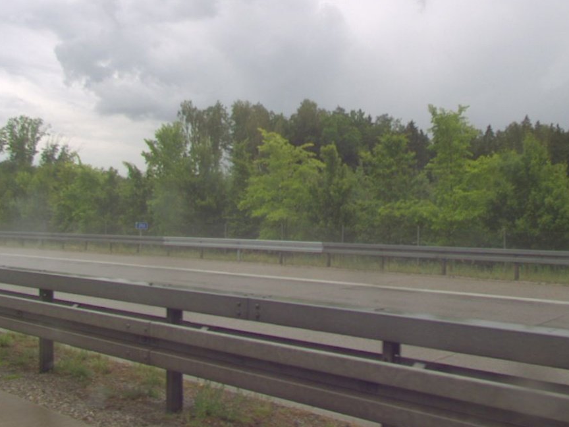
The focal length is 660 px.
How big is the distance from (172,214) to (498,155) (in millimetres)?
16304

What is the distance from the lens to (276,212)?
25.2m

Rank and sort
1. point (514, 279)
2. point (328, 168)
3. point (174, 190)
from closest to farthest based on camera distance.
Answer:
point (514, 279) → point (328, 168) → point (174, 190)

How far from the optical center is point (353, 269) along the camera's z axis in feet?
65.0

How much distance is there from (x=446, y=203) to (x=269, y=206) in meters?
7.39

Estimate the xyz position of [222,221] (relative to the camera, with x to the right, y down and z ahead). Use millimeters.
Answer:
(-2759, 337, 29281)

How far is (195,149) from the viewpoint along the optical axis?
97.0 ft

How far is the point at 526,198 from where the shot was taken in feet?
63.9

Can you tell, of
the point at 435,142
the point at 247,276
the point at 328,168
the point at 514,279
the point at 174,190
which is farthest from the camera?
the point at 174,190

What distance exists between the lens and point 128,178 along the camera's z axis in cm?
3300

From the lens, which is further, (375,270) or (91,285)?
(375,270)

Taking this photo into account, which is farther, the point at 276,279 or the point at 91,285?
the point at 276,279

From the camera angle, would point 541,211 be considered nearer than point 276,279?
No

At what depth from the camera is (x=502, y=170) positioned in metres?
20.1

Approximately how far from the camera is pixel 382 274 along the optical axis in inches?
714

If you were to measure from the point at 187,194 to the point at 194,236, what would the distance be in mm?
1856

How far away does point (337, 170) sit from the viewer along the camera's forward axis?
24302 mm

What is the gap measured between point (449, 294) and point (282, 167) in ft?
44.4

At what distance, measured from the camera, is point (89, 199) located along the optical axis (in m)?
36.2

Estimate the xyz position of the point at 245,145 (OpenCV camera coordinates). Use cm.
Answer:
(-163, -286, 2825)

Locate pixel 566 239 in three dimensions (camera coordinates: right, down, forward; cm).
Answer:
(826, 73, 1900)

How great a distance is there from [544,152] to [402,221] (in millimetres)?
4962

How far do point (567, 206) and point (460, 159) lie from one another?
4.55 m
